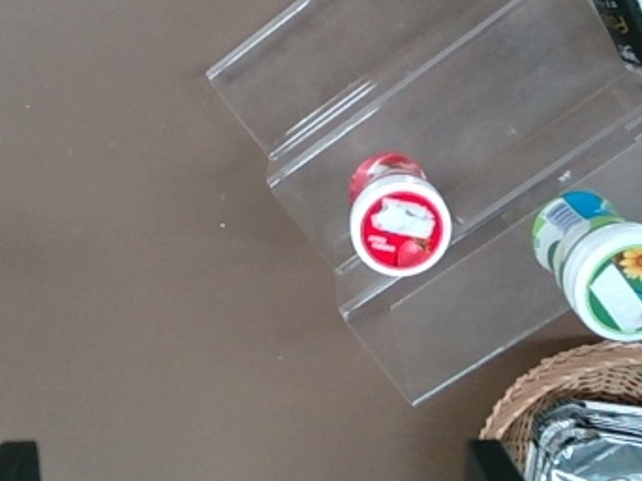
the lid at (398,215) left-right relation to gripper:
right
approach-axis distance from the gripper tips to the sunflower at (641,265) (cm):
18.0
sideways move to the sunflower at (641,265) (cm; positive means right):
16.5
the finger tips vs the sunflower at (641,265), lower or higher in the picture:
lower
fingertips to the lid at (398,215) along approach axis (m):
0.242
